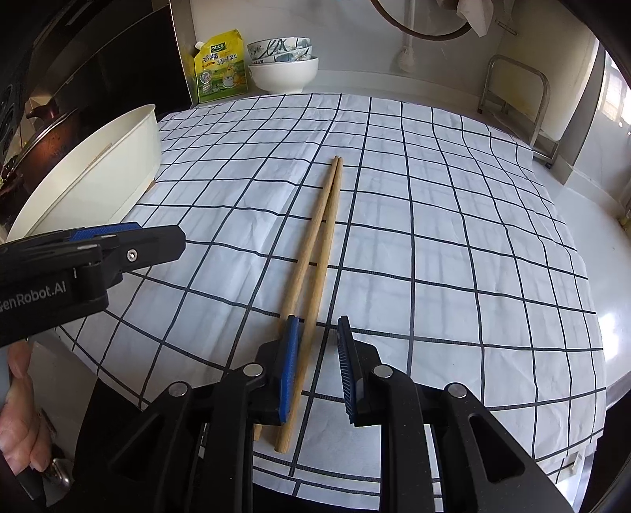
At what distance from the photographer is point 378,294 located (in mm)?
139

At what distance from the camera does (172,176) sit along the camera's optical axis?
0.230 metres

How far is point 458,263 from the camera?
0.490ft

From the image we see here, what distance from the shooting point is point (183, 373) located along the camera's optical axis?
4.43 inches

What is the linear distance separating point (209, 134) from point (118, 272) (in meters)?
0.303

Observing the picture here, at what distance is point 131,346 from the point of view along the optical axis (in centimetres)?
11.9

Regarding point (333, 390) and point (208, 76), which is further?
point (208, 76)

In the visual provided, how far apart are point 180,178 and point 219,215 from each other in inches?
4.00

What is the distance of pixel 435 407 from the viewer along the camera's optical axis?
6.4 cm

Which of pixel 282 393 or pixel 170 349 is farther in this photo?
pixel 170 349

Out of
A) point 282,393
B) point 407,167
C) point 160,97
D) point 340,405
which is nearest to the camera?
point 282,393

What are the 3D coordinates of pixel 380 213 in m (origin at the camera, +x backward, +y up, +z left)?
(-0.177, 0.043, -0.049)

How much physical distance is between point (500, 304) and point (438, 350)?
62 mm

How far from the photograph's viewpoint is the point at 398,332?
12.6 cm

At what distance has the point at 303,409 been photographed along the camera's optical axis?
0.105m

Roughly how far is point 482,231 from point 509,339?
0.093 meters

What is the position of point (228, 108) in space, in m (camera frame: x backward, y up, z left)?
(-0.333, 0.279, 0.153)

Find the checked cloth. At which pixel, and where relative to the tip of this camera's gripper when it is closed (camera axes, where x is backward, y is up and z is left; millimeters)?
(434, 237), offset (-34, 60, -85)
